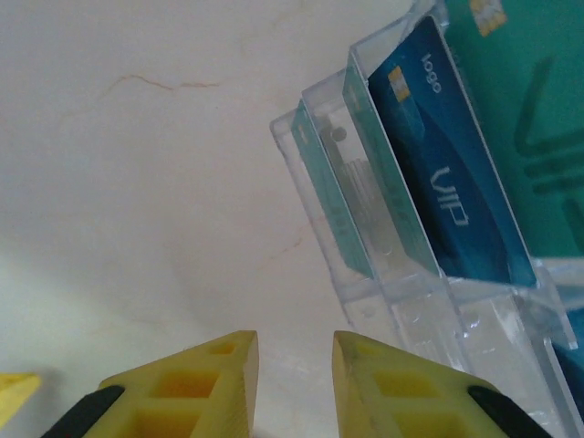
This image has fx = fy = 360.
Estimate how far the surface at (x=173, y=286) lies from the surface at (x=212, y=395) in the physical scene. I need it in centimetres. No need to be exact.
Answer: 19 cm.
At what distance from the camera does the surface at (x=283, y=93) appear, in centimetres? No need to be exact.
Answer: 21 cm.
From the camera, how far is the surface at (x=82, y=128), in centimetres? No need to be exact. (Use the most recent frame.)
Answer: 25 cm.
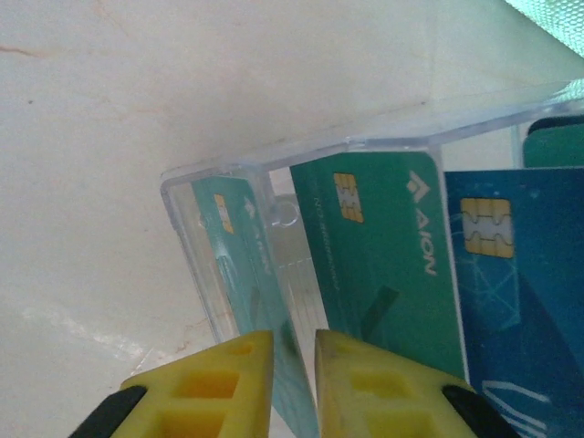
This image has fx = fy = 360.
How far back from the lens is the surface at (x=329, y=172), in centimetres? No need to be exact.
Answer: 8 cm.
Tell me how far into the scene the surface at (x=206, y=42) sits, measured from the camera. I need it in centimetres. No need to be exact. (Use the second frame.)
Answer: 11 cm.
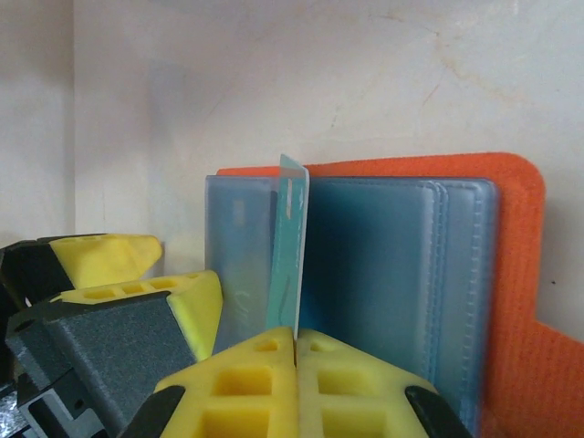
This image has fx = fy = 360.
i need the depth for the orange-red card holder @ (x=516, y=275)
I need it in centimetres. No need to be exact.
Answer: 7 cm.
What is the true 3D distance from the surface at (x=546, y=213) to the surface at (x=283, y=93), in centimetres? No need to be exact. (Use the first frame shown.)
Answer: 15 cm.
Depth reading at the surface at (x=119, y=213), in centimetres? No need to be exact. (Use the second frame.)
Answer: 12 cm.
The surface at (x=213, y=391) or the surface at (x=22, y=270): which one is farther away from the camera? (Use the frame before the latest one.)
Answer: The surface at (x=22, y=270).
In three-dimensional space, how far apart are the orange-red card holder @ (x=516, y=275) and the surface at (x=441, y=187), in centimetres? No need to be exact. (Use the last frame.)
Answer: 2 cm.
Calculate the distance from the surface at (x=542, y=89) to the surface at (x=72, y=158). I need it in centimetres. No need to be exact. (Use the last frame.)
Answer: 67 cm.
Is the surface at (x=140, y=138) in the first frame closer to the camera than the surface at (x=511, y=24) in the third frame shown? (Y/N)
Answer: N.
